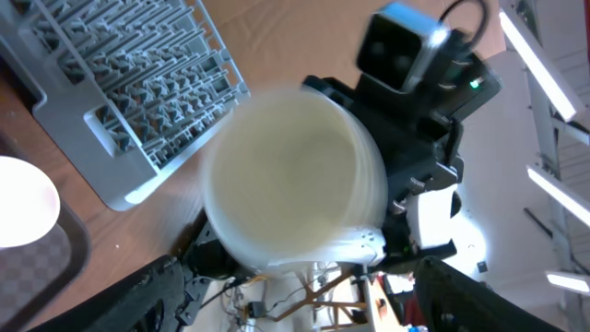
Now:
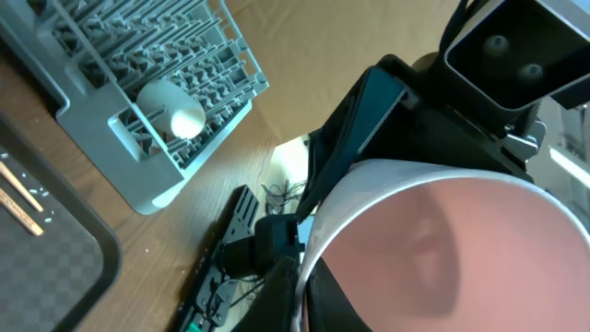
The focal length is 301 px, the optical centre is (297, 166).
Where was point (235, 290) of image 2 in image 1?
[207, 290]
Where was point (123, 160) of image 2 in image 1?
[98, 155]
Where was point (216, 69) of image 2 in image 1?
[198, 77]
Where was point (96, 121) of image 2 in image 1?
[72, 115]
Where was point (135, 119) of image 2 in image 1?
[113, 117]
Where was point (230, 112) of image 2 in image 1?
[212, 118]
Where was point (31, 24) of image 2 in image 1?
[12, 21]
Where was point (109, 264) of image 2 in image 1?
[76, 255]
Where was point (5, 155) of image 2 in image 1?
out of view
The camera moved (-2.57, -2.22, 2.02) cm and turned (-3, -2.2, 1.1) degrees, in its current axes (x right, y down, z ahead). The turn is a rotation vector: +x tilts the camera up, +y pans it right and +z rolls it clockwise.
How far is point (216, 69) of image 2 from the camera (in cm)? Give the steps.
Match in image 1: (198, 77)
Lens distortion: small
Without the rotation = (198, 77) rotated by (3, 2.2, -1.1) degrees = (207, 63)
Shift in x = 207 - 216 = -9 px, too small to triangulate
Depth ≈ 70.0 cm
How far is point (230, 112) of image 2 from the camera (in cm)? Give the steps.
Match in image 1: (212, 118)
Lens distortion: small
Without the rotation = (212, 118) rotated by (3, 2.2, -1.1) degrees = (223, 104)
Shift in y = 104 - 112 = -8 px, too small to triangulate
Depth ≈ 71.6 cm
